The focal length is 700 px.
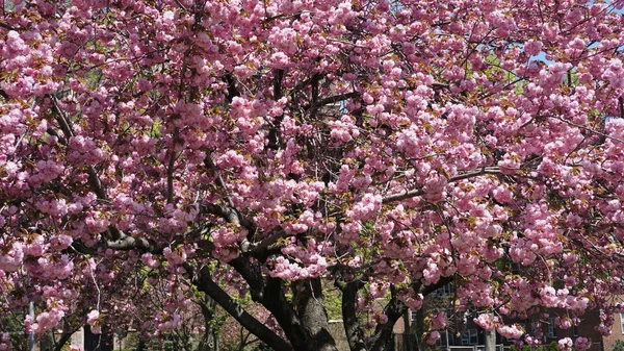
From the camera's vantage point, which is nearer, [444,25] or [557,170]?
[557,170]

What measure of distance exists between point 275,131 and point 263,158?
49.9 inches

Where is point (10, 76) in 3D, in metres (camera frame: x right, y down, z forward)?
(-2.37, -0.78, 5.51)

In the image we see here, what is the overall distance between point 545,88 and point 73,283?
539cm

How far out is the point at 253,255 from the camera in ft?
28.7

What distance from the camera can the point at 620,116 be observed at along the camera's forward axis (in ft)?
29.8

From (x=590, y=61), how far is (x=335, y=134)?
3.20 m

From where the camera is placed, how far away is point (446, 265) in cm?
745

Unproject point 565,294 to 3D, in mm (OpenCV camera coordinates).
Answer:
(2767, 1295, 7652)

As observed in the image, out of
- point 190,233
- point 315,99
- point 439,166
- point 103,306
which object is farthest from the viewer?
point 103,306

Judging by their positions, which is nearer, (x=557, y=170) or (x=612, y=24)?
(x=557, y=170)

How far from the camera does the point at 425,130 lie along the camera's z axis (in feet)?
22.3

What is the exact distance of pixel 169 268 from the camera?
826cm

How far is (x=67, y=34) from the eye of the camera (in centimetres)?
679

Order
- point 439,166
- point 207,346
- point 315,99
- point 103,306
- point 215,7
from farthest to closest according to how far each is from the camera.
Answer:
point 207,346 → point 103,306 → point 315,99 → point 439,166 → point 215,7

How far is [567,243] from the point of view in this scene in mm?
7219

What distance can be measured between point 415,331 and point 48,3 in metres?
12.8

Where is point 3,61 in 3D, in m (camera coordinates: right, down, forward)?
(-2.66, -0.98, 6.04)

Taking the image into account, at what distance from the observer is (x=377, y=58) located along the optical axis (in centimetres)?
852

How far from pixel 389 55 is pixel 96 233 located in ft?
13.7

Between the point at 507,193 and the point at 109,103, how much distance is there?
164 inches

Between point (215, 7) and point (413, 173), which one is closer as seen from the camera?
point (215, 7)

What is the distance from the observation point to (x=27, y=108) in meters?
5.77
